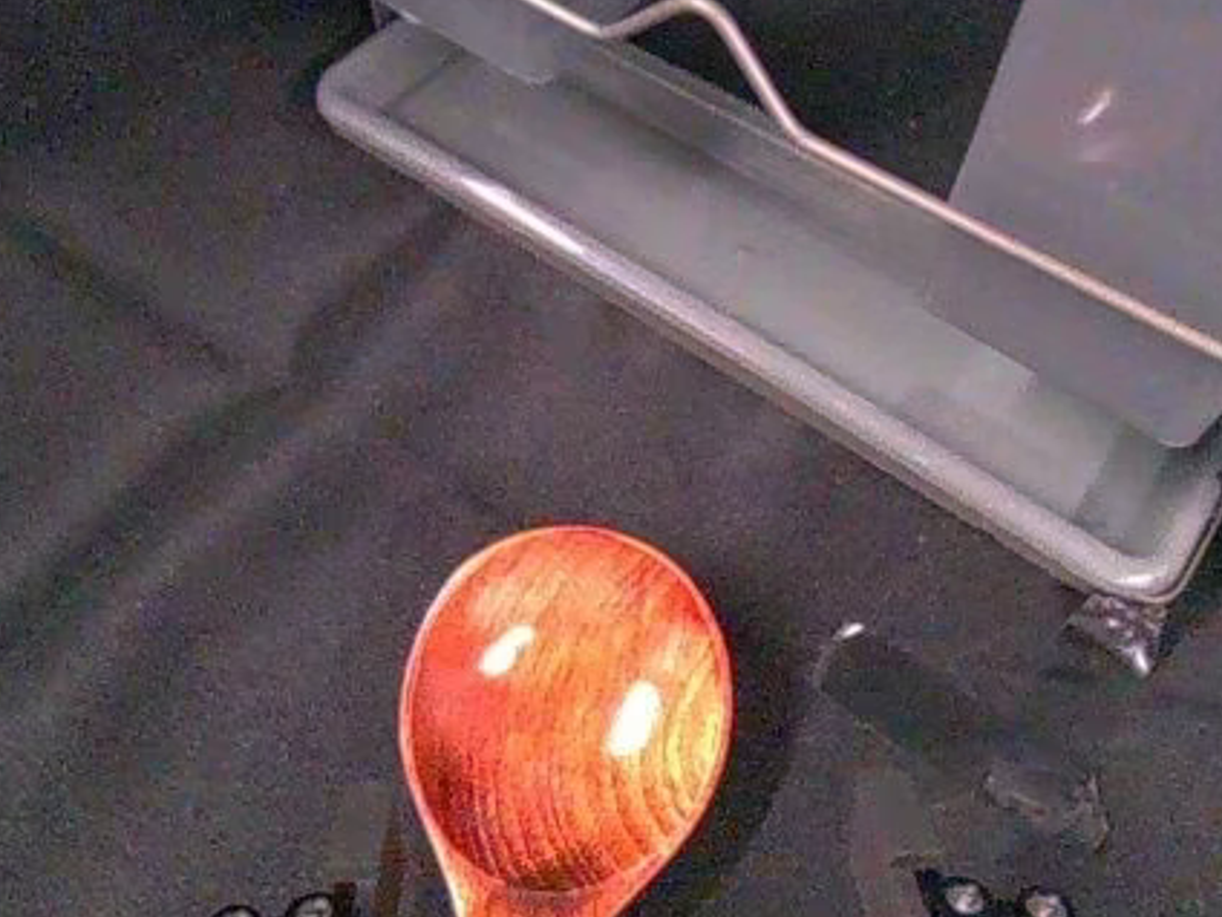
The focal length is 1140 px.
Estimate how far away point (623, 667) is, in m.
0.207
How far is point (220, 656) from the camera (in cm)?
23.5
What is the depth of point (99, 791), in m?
0.222
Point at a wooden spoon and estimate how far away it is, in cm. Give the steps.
Location: (569, 679)
Opposite edges: (420, 818), (720, 760)
Size in pixels = √((720 − 420)² + (818 − 760)²) = 306 px
Physical size ≈ 5.3 cm
Distance from the camera = focal length × physical size / size in pixels = 1140 × 5.3 / 306 = 19.7 cm
